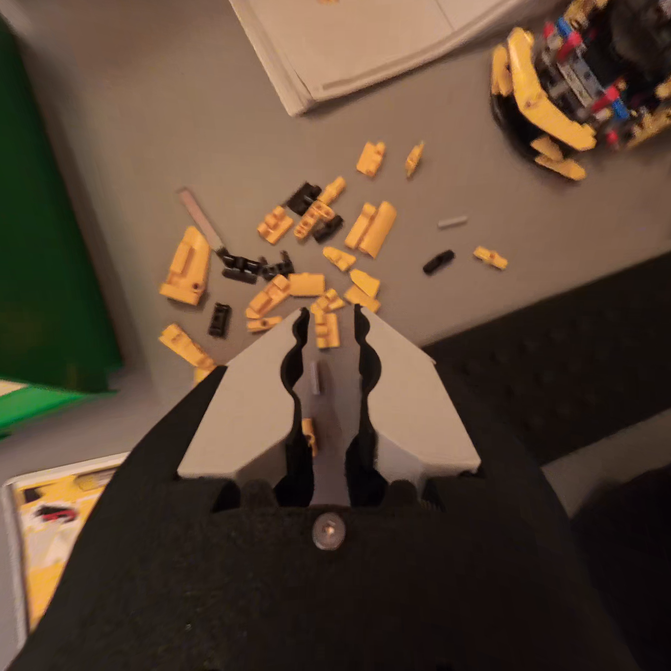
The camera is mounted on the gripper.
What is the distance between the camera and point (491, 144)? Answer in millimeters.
Approx. 226 mm
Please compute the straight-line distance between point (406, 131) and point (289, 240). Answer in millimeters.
Approx. 129 mm
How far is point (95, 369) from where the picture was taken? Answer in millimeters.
Approx. 155 mm
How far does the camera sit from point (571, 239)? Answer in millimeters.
Approx. 223 mm
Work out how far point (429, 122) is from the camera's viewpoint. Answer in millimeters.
Approx. 224 mm
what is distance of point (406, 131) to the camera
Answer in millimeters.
Approx. 222 mm
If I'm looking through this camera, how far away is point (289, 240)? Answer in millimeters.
Approx. 208 mm
